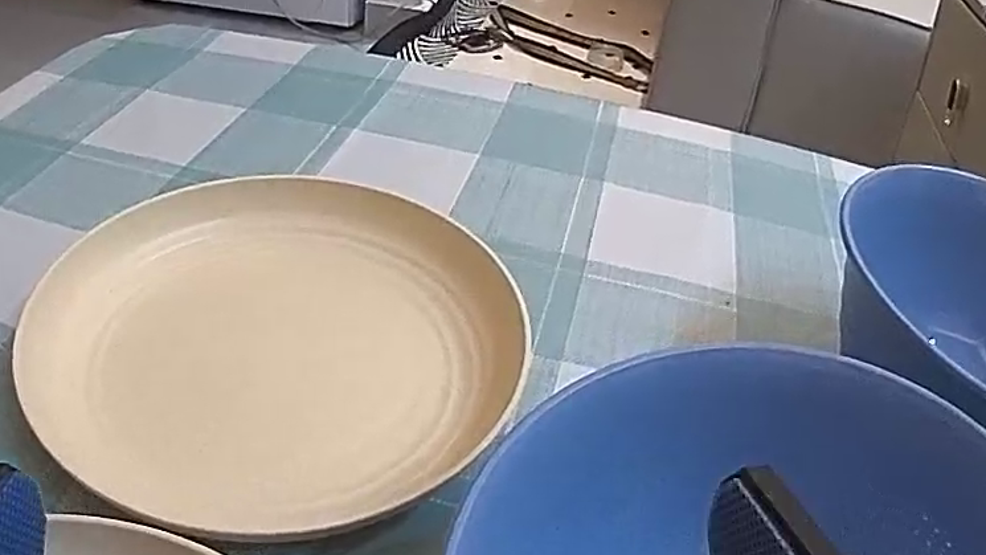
Operator: which way should the plate at pixel column 283, row 356 move sideways to be horizontally centered in the image? one word please.
Robot: right
Operator: Is the plate at pixel column 283, row 356 too wide for a parallel gripper with a 30cm stroke? (yes/no)
Robot: no
